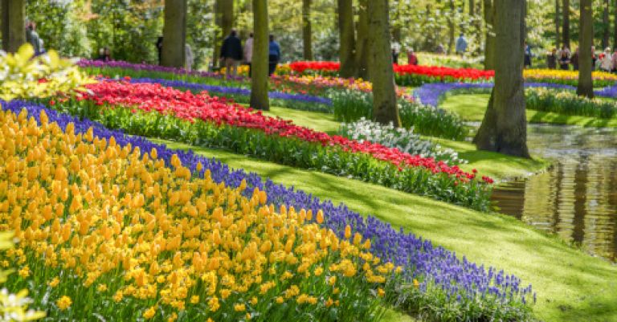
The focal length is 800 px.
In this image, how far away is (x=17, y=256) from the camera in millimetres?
4621

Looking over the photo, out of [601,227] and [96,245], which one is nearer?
[96,245]

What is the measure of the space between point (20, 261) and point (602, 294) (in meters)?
4.98

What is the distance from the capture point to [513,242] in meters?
8.56

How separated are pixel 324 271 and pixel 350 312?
318 millimetres

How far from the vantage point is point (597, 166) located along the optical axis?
15.5 m

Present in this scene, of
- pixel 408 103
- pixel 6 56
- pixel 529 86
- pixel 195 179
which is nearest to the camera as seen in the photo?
pixel 6 56

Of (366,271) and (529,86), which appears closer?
(366,271)

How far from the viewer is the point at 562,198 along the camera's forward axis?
39.0 ft

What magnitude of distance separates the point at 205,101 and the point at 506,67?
5938 mm

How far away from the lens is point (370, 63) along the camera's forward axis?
1667cm

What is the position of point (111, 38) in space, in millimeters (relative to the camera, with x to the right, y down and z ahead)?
(-8886, -5538, 36062)

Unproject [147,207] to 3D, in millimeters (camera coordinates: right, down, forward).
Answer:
(-1265, 366, 6285)

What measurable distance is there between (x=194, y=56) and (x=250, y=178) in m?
32.4

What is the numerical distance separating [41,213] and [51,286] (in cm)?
115

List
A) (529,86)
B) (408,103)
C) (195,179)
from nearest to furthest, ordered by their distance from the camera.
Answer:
(195,179)
(408,103)
(529,86)

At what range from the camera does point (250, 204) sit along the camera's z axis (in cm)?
598

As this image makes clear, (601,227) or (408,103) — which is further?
(408,103)

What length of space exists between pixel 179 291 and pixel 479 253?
449cm

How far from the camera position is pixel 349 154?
37.1 ft

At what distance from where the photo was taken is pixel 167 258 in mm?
5008

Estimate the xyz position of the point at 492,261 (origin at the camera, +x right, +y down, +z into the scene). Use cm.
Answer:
(176, 96, 766)

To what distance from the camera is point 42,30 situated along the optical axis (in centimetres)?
3328
